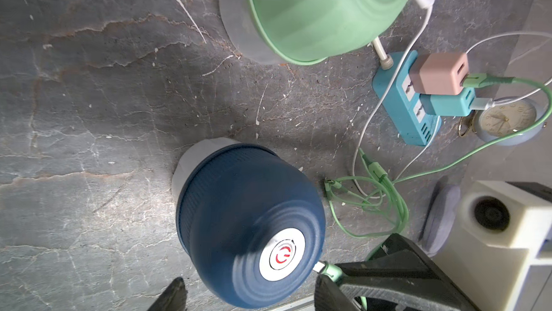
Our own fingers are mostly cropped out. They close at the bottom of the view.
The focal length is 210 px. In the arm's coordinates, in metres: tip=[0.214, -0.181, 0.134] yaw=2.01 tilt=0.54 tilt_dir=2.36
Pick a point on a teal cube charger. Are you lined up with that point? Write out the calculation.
Teal cube charger: at (438, 105)
Spot straight below the gripper: (241, 275)
Offset right in the image ~ 0.323 m
Offset up in the image ~ 0.072 m
Image right, in the arm's axes = (cos(yaw), sin(yaw)) = (cos(2.01), sin(2.01)) = (-0.425, 0.905)
Image up, in the arm's axes = (-sin(yaw), cos(yaw)) = (-0.905, -0.425)
Move = offset right * image right + offset up * image up = 0.323 * (-0.425, 0.905) + 0.072 * (-0.905, -0.425) = (-0.202, 0.262) m
New position = tip + move = (0.214, -0.181) + (-0.202, 0.262) = (0.012, 0.081) m
Length of the move = sqrt((-0.202)**2 + 0.262**2) = 0.331 m
Lined up (within 0.02 m)? 0.331 >= 0.02, so no
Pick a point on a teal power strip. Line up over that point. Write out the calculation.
Teal power strip: at (413, 122)
Spot straight below the gripper: (241, 275)
Offset right in the image ~ 0.316 m
Offset up in the image ~ 0.050 m
Image right, in the arm's axes = (cos(yaw), sin(yaw)) = (cos(2.01), sin(2.01)) = (-0.425, 0.905)
Image up, in the arm's axes = (-sin(yaw), cos(yaw)) = (-0.905, -0.425)
Move = offset right * image right + offset up * image up = 0.316 * (-0.425, 0.905) + 0.050 * (-0.905, -0.425) = (-0.180, 0.265) m
New position = tip + move = (0.214, -0.181) + (-0.180, 0.265) = (0.034, 0.084) m
Length of the move = sqrt((-0.180)**2 + 0.265**2) = 0.320 m
Lined up to begin with (within 0.02 m)? 0.320 >= 0.02, so no
